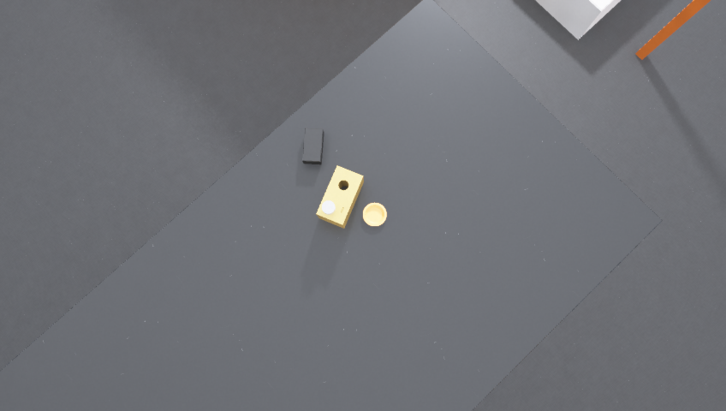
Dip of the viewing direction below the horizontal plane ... 80°
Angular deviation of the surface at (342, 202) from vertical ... 90°
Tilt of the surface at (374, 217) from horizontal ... 2°
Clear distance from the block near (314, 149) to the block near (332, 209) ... 4 cm
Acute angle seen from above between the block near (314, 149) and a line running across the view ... 86°
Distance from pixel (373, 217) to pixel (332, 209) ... 12 cm
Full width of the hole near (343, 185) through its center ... 2 cm
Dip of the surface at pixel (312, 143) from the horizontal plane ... 0°
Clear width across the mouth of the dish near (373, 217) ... 4 cm
